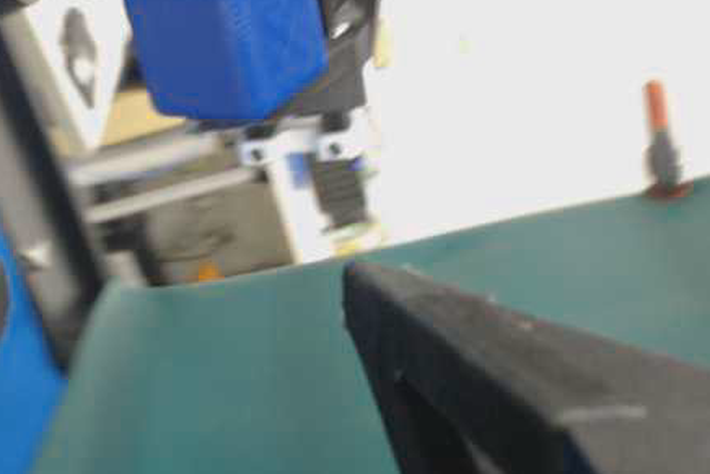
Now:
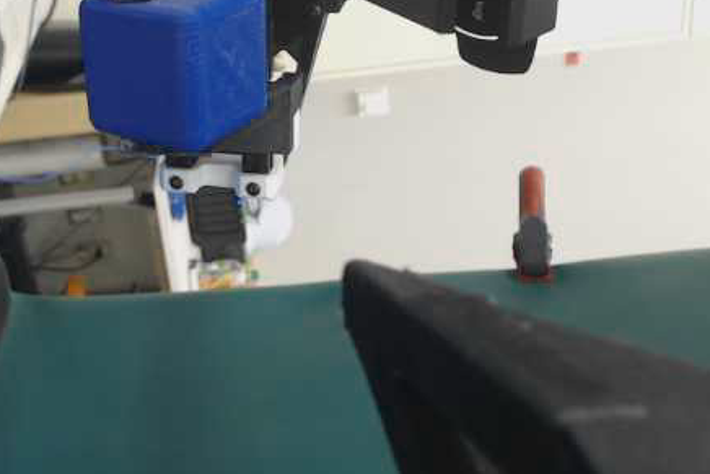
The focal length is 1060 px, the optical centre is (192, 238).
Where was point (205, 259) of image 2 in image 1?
[336, 226]
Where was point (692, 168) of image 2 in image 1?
out of view
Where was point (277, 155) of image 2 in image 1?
[354, 111]
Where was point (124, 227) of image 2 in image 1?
[247, 208]
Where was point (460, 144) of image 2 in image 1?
[578, 70]
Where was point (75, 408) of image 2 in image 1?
[212, 392]
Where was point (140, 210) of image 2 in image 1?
[258, 189]
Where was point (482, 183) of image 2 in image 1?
[609, 106]
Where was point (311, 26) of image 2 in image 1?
out of view
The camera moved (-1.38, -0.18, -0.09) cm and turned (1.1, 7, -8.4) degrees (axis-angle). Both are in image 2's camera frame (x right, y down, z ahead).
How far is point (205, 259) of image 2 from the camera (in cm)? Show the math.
Same point in image 1: (336, 226)
Lens distortion: small
Without the rotation = (336, 226) rotated by (-1.1, -7, 8.4) degrees = (205, 258)
Shift in y = 258 − 259 = -1 px, too small to triangulate
Depth by eye ≈ 266.8 cm
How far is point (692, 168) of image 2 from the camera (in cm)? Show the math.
Same point in image 1: out of view, so can't triangulate
Depth by eye ≈ 309.1 cm
